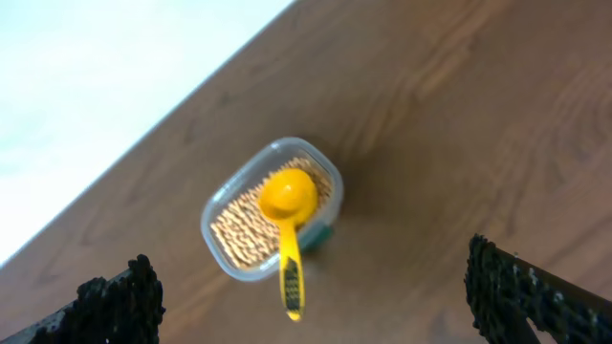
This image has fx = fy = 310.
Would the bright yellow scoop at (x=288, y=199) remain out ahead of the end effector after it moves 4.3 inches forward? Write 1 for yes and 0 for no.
1
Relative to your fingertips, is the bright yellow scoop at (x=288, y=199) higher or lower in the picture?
higher
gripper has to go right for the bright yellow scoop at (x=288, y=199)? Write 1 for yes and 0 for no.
0
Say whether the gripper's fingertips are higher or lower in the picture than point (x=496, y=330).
higher
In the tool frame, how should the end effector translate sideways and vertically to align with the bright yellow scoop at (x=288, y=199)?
0.7 inches to the left and 4.0 inches down
